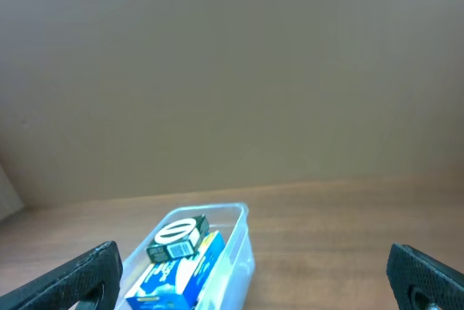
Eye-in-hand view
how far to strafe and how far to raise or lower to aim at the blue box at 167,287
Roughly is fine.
The move is 11 cm left and 19 cm down.
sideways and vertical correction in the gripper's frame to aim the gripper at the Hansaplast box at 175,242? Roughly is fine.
The alignment correction needed for the Hansaplast box at 175,242 in gripper coordinates is 11 cm left and 17 cm down.
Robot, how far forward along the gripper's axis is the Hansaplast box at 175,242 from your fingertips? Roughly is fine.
Something like 20 cm.
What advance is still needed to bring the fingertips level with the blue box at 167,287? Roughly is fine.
That'd be 15 cm.
